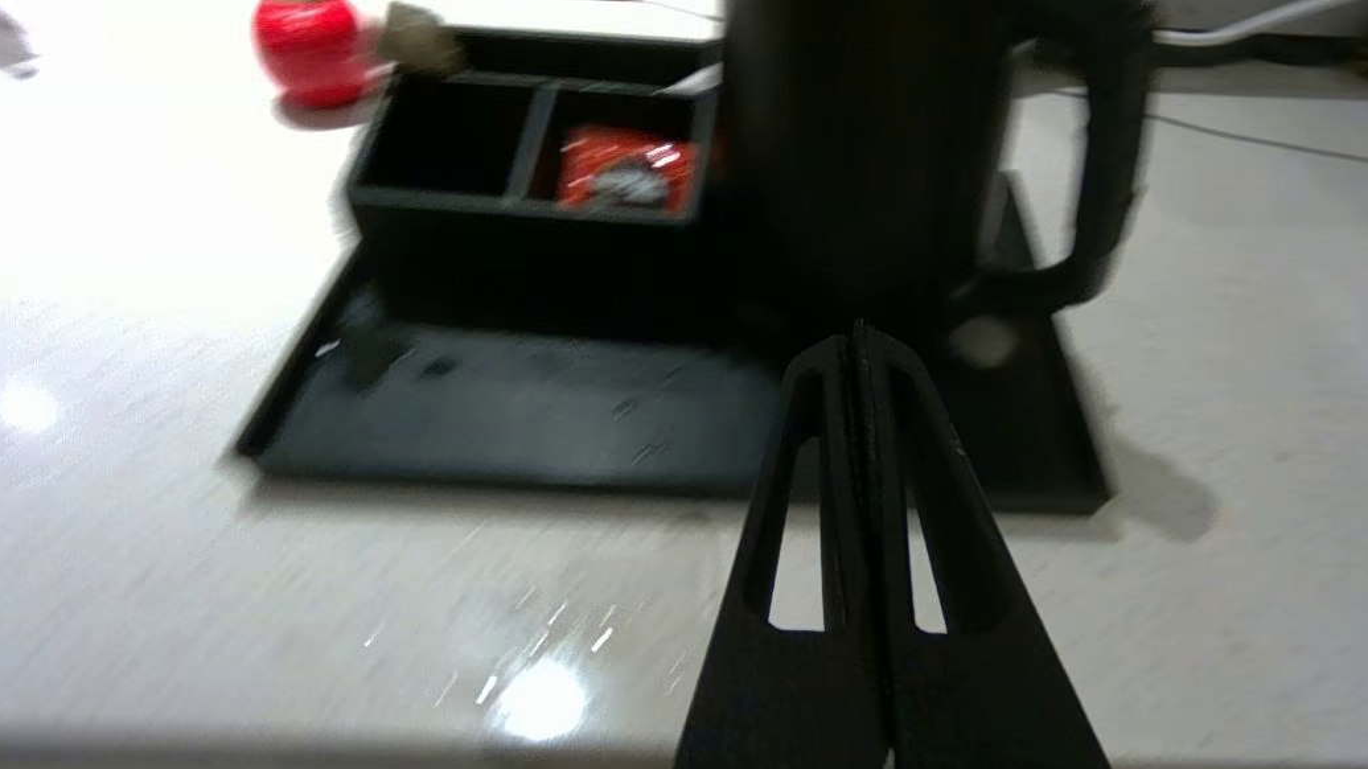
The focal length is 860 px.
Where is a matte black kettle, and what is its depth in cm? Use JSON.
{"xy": [888, 3], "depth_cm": 27.0}
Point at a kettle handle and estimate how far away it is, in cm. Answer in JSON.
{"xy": [1081, 5], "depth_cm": 26.1}
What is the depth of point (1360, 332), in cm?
43.6
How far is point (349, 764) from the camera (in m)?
0.285
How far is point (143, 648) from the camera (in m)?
0.290
